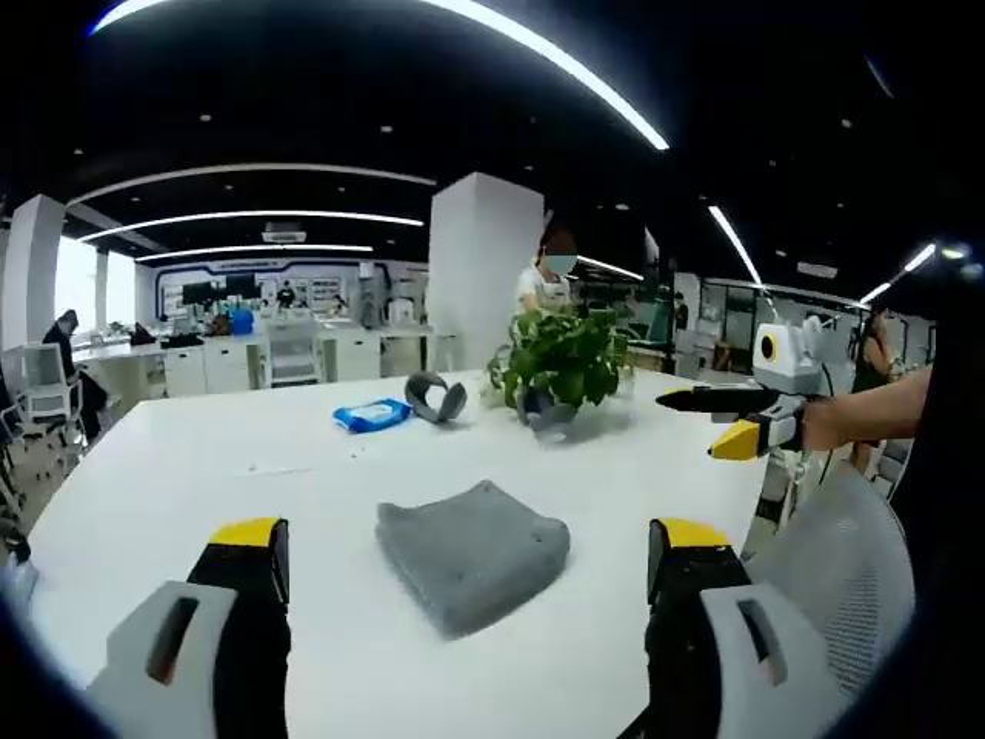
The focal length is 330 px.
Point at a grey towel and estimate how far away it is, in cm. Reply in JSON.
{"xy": [473, 553], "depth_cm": 30.8}
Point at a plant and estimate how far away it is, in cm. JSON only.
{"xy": [562, 354], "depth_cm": 76.5}
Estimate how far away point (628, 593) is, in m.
0.269
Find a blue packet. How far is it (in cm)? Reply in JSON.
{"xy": [380, 414], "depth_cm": 74.0}
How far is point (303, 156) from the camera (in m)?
2.729
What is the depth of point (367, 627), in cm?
21.9
